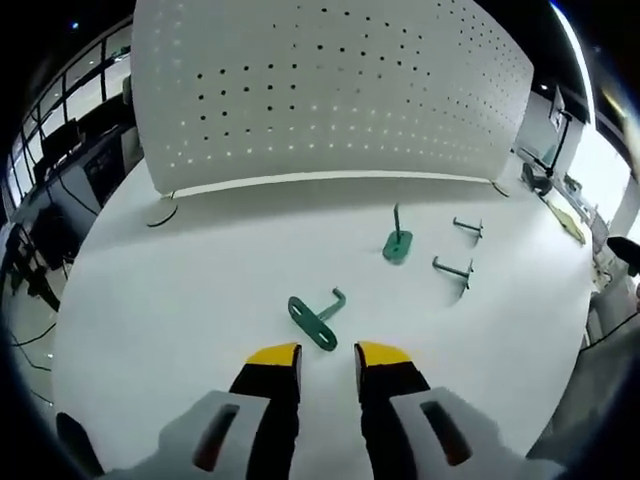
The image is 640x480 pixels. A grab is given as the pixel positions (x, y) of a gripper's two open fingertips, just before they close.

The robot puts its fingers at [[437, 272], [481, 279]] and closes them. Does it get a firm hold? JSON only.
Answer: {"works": true}

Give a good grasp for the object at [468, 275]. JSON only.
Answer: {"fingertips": [[434, 274], [484, 282]]}

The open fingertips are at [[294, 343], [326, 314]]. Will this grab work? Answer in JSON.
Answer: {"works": true}

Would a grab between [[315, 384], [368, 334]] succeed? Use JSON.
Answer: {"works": false, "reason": "misses"}

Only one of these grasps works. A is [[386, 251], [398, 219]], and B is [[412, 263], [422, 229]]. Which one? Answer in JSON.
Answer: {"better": "A", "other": "misses"}

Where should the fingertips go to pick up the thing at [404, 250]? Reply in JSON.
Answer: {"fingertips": [[377, 236], [423, 243]]}

